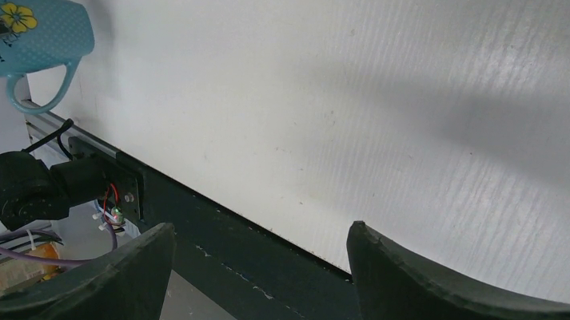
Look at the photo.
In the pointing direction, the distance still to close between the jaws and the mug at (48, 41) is 0.244 m.
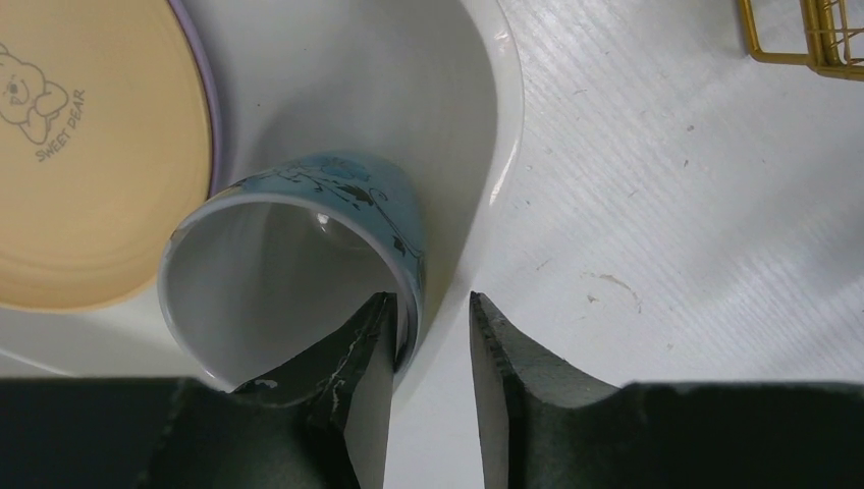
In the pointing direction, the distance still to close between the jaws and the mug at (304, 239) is 0.062 m.
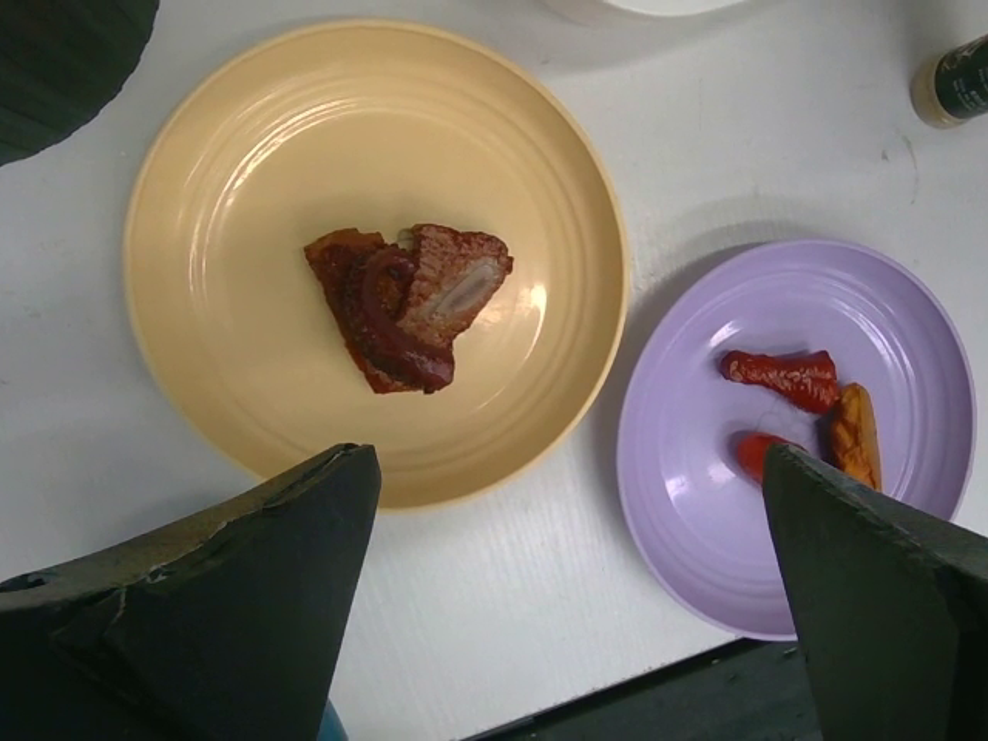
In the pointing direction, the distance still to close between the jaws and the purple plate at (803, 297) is 0.168 m.
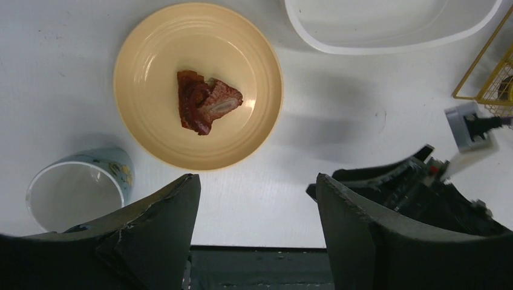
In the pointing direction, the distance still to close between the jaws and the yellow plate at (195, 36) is 0.223 m.
